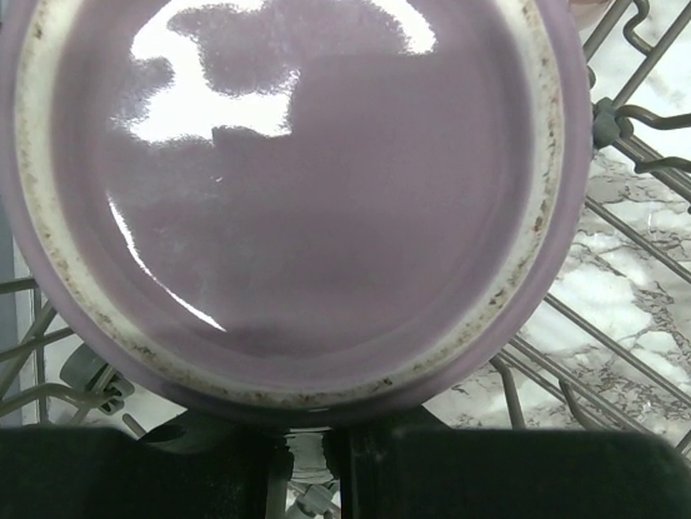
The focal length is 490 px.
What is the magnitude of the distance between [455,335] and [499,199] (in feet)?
0.076

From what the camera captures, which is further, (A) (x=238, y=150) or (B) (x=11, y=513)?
(A) (x=238, y=150)

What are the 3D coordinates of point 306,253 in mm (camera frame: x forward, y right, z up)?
(80, -6, 1)

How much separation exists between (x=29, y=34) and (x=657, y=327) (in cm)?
25.5

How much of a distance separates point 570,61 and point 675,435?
0.742 ft

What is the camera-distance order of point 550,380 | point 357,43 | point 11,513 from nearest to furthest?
point 11,513, point 357,43, point 550,380

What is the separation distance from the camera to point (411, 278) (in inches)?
3.18

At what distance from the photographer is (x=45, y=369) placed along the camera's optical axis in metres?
0.239

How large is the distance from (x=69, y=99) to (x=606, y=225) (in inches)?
8.70

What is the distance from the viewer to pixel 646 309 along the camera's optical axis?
22.6 centimetres

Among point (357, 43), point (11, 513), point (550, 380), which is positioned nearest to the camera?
point (11, 513)

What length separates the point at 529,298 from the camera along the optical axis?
80mm

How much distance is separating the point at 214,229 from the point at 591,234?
7.82 inches

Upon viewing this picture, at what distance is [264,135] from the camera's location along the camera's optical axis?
0.257 feet

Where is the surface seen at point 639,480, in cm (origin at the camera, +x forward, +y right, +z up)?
(3.1, 1.9, -1.4)

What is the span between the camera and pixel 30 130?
75 mm

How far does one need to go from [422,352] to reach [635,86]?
19.3 cm

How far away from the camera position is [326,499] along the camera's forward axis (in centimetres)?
20.6

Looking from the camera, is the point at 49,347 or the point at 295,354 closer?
the point at 295,354

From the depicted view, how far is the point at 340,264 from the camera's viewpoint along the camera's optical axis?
0.263ft

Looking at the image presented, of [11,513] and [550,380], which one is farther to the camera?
[550,380]

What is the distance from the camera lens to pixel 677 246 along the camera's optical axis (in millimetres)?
224

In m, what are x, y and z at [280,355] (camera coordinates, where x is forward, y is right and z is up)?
(0.081, -0.011, -0.016)
